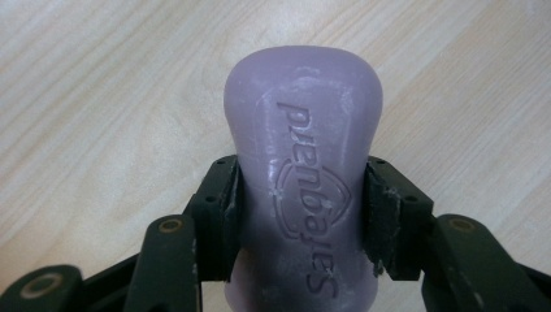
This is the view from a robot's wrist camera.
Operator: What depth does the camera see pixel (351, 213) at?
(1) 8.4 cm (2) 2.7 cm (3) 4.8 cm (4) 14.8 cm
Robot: (1)
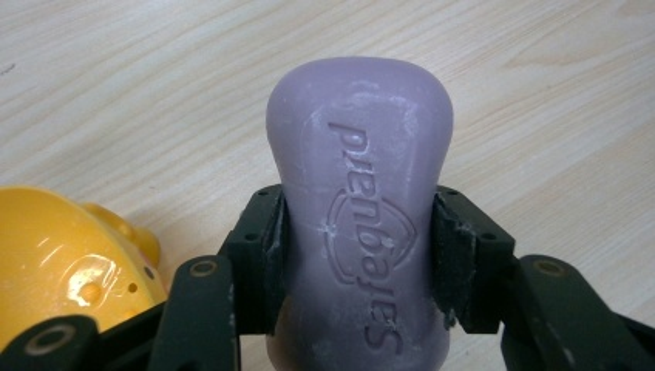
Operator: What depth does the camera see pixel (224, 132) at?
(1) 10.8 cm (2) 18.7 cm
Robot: (2)
